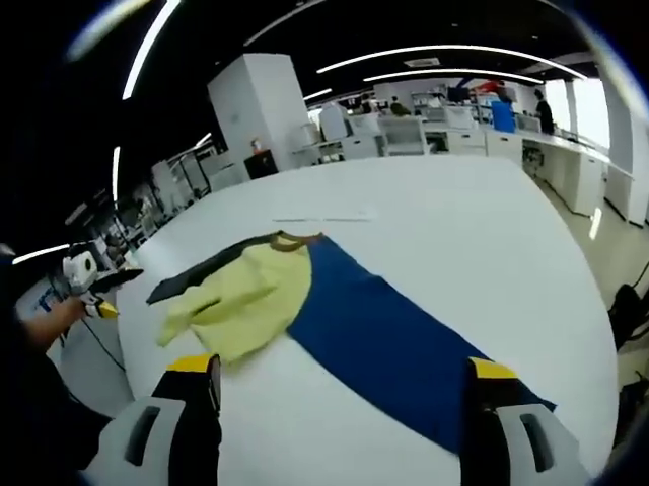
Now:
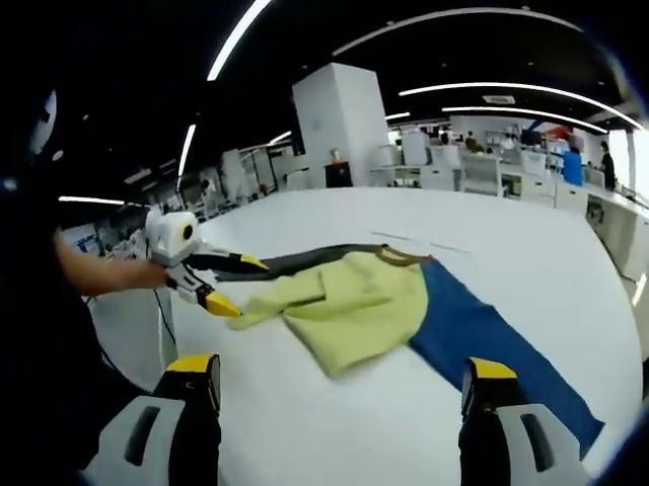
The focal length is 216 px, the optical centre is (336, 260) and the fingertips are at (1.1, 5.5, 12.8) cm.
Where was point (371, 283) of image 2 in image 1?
[258, 275]
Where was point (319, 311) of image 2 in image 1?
[216, 314]
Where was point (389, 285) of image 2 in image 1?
[276, 273]
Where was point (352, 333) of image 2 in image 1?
[240, 330]
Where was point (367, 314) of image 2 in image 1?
[254, 308]
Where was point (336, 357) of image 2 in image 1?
[226, 357]
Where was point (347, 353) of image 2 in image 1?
[234, 351]
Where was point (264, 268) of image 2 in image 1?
[177, 282]
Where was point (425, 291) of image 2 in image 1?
[309, 272]
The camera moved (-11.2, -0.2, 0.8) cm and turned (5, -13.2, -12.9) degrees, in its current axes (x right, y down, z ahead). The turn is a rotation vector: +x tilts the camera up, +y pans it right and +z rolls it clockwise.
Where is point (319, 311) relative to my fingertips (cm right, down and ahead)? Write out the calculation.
In image 1: (216, 314)
Lens distortion: too large to triangulate
Estimated depth ≈ 31.5 cm
Right of the camera ≈ -2.5 cm
Down from the camera ≈ 7.6 cm
From the fingertips = (right, down, depth) - fingertips = (-2.5, 7.6, 31.5) - (1.1, 5.5, 12.8) = (-3.6, 2.1, 18.7) cm
Is that point where the fingertips would close? no
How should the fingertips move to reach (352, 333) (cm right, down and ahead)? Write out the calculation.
In image 1: (240, 330)
Lens distortion: too large to triangulate
Estimated depth ≈ 27.0 cm
Right of the camera ≈ 2.0 cm
Down from the camera ≈ 9.5 cm
From the fingertips = (right, down, depth) - fingertips = (2.0, 9.5, 27.0) - (1.1, 5.5, 12.8) = (0.9, 4.0, 14.2) cm
Is that point where the fingertips would close? no
